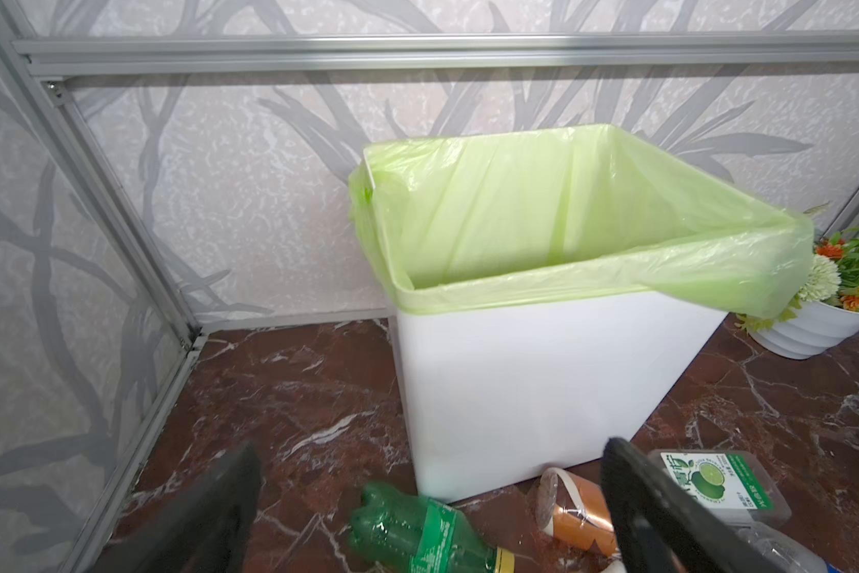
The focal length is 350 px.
Horizontally in the photo, is the path from the bin at x=541, y=366 to the green bottle to the right or to the left?
Left.
Starting at the green bottle in the picture, would you move down or up to reach the bin at x=541, y=366?
Up.
